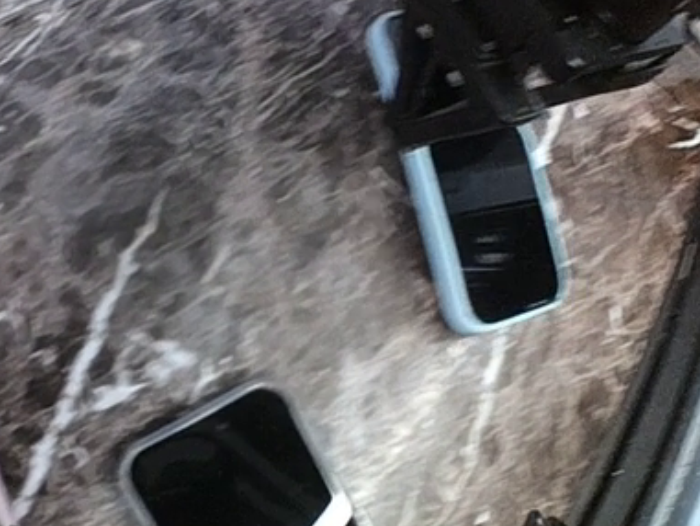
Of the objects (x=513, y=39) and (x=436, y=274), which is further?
(x=436, y=274)

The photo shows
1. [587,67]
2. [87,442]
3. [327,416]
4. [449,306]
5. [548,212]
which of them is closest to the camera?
[587,67]

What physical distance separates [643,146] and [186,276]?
11.59 inches

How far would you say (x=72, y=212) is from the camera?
23.7 cm

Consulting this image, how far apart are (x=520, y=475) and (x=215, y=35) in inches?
9.95

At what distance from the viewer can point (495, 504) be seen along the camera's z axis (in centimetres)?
27.2

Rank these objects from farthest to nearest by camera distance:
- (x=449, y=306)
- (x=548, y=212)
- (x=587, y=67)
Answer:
(x=548, y=212), (x=449, y=306), (x=587, y=67)

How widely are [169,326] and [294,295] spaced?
0.054m

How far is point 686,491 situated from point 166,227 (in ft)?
1.031

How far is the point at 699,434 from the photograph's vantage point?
327 mm

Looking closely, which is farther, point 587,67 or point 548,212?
point 548,212

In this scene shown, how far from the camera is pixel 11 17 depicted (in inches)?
9.72

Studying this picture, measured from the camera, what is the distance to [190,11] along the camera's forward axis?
0.280 metres

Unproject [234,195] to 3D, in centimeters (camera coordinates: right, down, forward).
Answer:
(-4.9, -2.9, 26.5)

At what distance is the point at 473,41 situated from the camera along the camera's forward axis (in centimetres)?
20.2

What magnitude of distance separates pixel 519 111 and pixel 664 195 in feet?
0.697

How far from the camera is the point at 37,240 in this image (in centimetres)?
22.9

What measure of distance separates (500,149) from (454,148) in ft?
0.092

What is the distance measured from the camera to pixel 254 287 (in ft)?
0.845

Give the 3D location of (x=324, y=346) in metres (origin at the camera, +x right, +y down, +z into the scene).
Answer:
(-0.010, 0.035, 0.262)

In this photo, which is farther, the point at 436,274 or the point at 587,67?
the point at 436,274

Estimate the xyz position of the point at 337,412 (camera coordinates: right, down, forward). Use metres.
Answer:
(-0.005, 0.062, 0.256)

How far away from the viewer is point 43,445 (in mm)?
211
